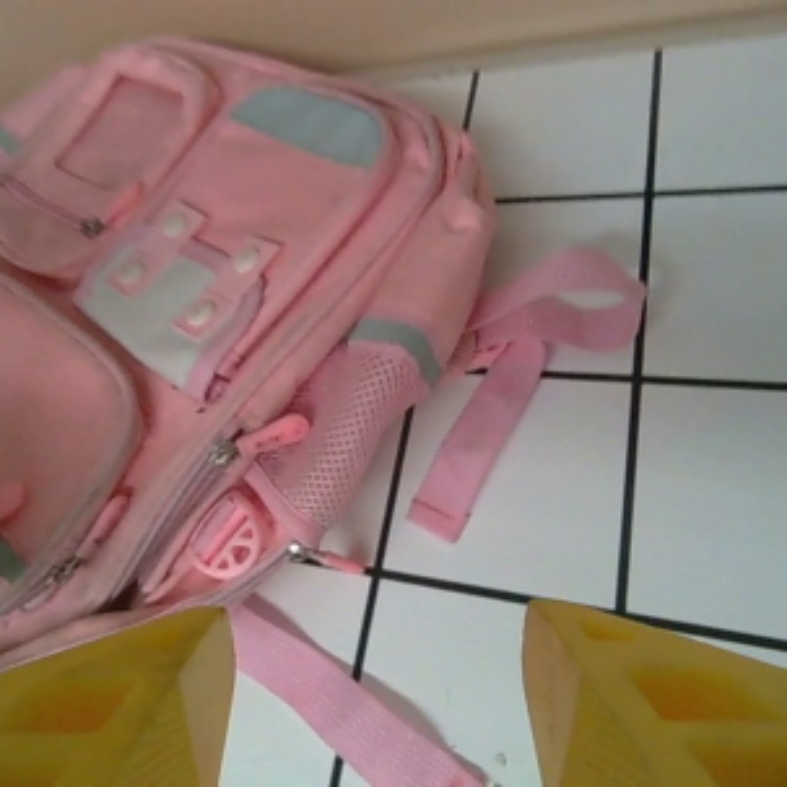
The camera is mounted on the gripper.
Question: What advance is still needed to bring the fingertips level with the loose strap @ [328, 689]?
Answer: 0.12 metres

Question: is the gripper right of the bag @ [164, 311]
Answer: yes

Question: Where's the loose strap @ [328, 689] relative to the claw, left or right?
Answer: left

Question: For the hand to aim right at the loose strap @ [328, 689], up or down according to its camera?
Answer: down

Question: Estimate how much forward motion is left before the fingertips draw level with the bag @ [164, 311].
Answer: 0.23 metres

